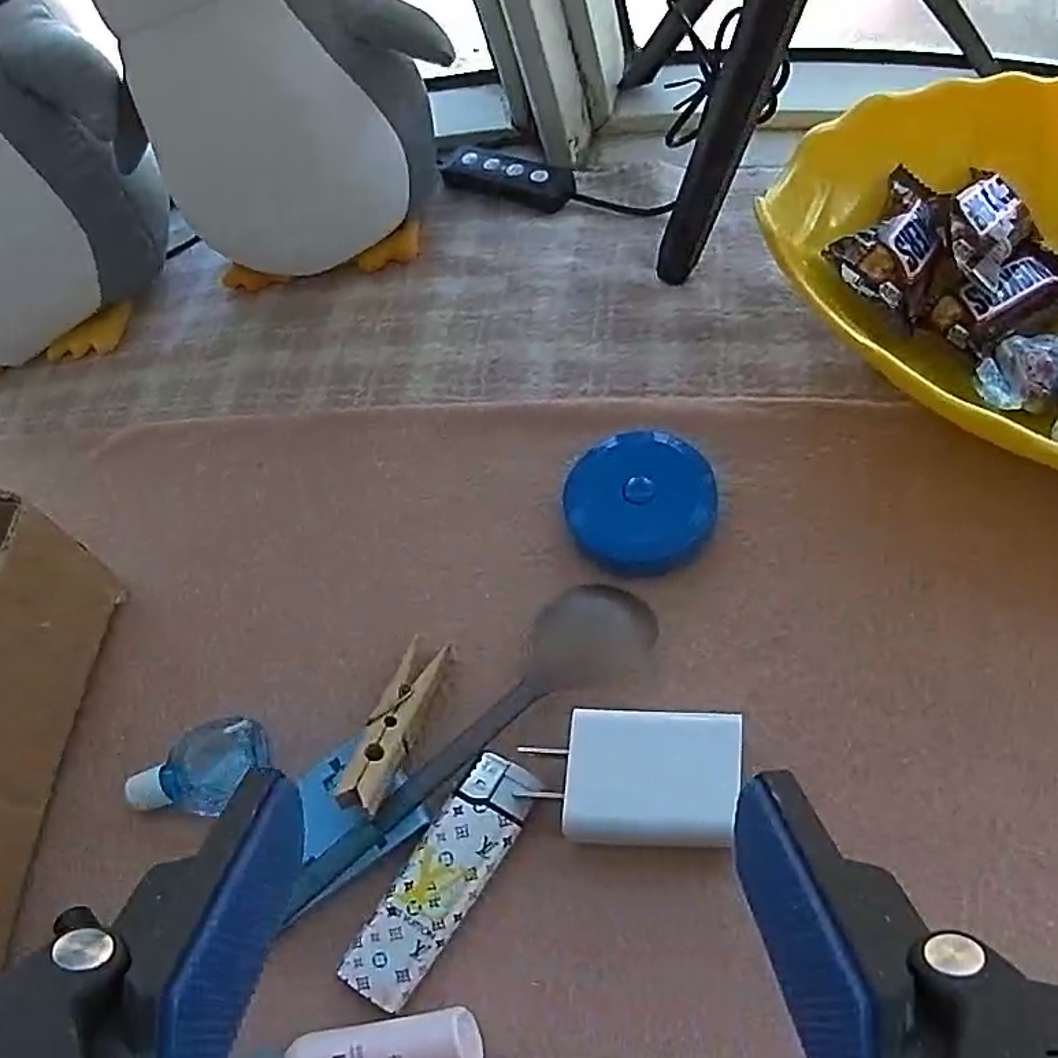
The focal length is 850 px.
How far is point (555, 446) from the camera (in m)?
0.299
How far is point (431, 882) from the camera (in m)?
0.227
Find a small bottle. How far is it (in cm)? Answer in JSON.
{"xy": [431, 1043], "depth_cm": 19.6}
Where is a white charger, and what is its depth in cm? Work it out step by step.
Position in the image: (652, 778)
Edge pixels: (628, 844), (632, 710)
Size in the image = √((632 − 628)² + (844 − 710)²) = 134 px
Physical size ≈ 3.6 cm
Depth = focal length × physical size / size in the image = 850 × 3.6 / 134 = 22.8 cm
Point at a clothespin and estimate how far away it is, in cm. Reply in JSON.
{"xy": [401, 711], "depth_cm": 24.8}
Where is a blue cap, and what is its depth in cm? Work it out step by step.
Position in the image: (645, 487)
Edge pixels: (572, 537), (711, 468)
Size in the image = √((711 − 572)² + (537 − 468)²) = 155 px
Physical size ≈ 5.0 cm
Depth = focal length × physical size / size in the image = 850 × 5.0 / 155 = 27.4 cm
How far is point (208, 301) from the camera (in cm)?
40.0
